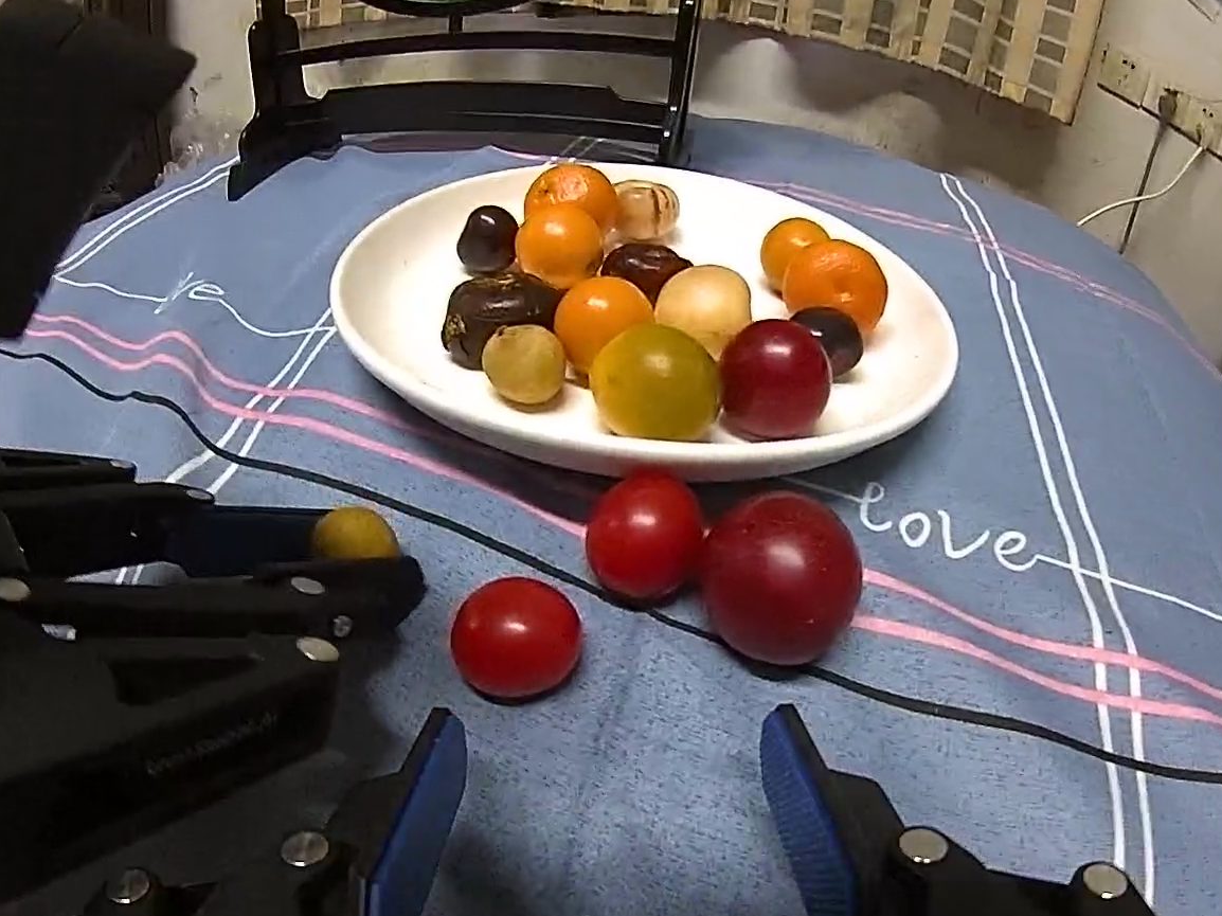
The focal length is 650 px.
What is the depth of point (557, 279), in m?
0.26
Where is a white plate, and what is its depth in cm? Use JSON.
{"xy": [392, 288], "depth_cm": 25.1}
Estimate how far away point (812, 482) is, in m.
0.21
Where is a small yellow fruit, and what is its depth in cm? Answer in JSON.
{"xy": [354, 533], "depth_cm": 15.9}
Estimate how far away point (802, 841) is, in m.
0.10
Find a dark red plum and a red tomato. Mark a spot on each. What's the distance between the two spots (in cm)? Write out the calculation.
Dark red plum: at (780, 576), depth ≈ 14.4 cm
Red tomato: at (516, 635), depth ≈ 14.4 cm
Gap across the image ≈ 6.1 cm
Depth gap = 14.4 - 14.4 = 0.0 cm
Total distance = sqrt(gap across the image^2 + depth gap^2) = sqrt(6.1^2 + 0.0^2) = 6.1 cm
